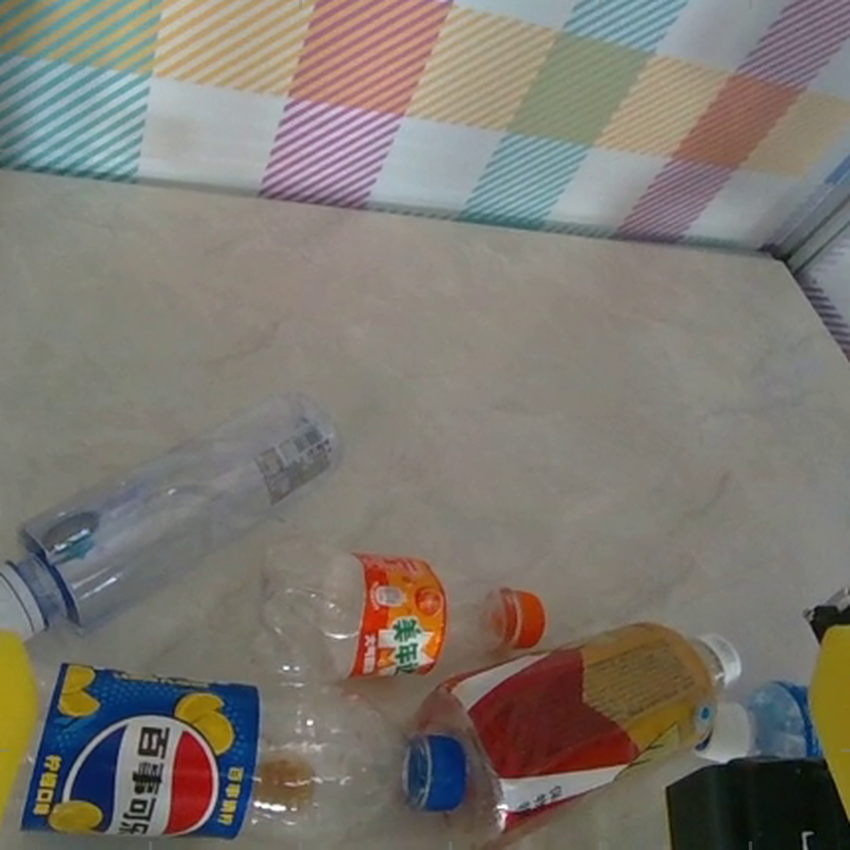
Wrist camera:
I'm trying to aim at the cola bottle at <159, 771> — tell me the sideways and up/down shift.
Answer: left 3.6 inches, down 7.0 inches
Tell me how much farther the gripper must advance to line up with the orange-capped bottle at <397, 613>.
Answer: 8.0 inches
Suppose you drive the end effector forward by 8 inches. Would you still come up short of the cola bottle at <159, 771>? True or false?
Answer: false
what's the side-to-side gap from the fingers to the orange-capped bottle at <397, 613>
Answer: left 0.3 inches
